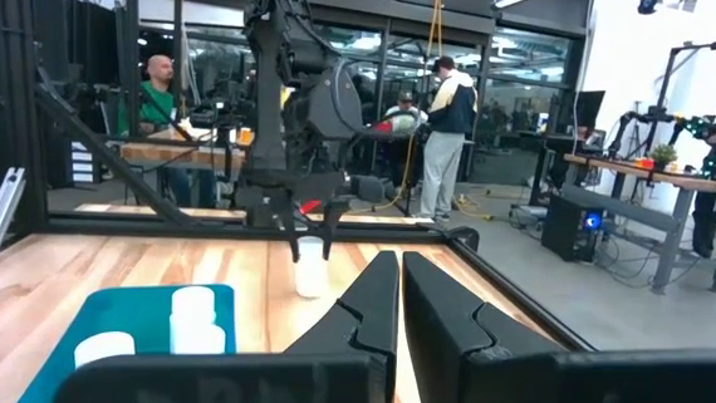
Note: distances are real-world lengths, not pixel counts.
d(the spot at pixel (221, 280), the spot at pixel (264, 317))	0.12 meters
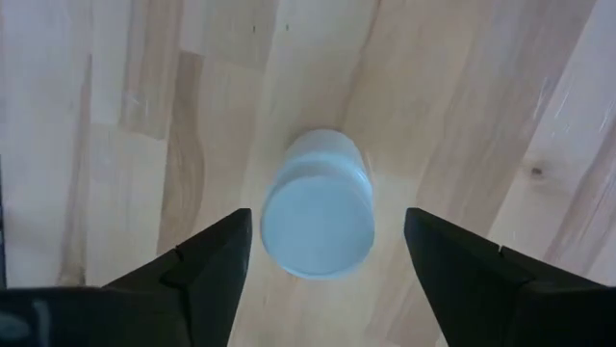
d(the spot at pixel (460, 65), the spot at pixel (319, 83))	0.07 meters
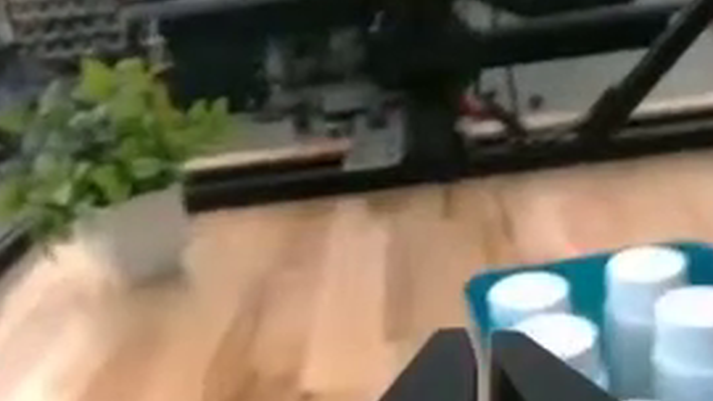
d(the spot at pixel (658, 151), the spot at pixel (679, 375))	0.43 meters
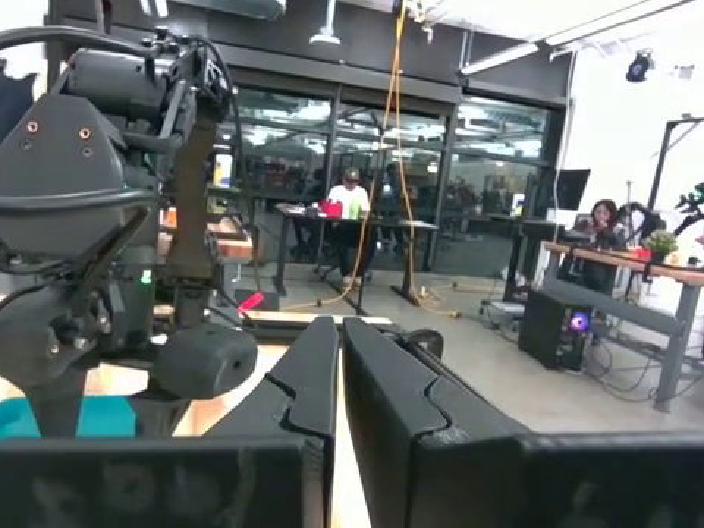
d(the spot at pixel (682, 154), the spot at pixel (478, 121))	1.73 meters
